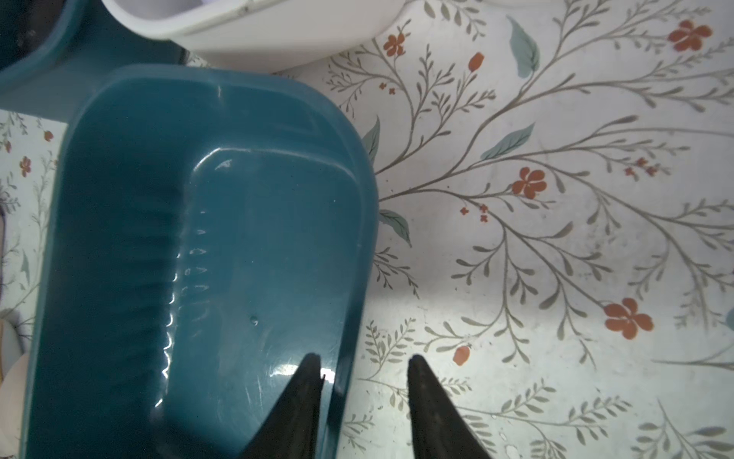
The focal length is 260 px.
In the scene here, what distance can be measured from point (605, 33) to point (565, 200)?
8.0 cm

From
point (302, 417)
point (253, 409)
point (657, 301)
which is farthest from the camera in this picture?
point (253, 409)

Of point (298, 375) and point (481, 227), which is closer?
point (298, 375)

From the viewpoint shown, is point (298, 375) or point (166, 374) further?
point (166, 374)

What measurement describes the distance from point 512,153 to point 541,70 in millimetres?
43

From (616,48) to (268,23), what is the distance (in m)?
0.171

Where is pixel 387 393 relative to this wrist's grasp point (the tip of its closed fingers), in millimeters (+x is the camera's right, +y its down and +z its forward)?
(14, 44, 61)

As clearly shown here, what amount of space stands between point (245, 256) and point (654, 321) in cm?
22.5

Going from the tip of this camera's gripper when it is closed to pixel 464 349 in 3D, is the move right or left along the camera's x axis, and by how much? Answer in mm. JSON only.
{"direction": "right", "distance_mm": 56}

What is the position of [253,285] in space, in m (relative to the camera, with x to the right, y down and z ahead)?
(-0.073, 0.037, 0.170)

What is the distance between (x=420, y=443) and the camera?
79 millimetres

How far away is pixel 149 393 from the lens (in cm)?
17.2

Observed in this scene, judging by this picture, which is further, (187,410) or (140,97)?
(187,410)

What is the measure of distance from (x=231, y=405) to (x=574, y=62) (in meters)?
0.275

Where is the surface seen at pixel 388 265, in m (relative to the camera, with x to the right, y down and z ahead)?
(0.015, 0.022, 0.156)

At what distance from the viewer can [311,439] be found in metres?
0.080

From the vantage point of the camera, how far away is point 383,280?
0.156m

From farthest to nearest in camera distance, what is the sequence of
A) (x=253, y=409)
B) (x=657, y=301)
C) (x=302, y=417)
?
(x=253, y=409)
(x=657, y=301)
(x=302, y=417)

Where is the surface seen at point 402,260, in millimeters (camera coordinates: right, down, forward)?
(23, 19, 154)

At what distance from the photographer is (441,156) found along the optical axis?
0.488 feet

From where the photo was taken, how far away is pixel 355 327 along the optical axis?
0.097m

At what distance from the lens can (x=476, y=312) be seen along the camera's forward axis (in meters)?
0.143

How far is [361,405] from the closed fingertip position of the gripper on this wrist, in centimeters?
8.4

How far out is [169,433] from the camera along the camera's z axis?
173mm

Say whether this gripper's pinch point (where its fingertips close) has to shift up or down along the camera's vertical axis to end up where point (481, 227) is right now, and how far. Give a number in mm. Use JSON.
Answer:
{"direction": "up", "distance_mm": 50}

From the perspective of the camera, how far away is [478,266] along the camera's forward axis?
0.143 m

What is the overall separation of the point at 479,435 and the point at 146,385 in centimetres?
21.1
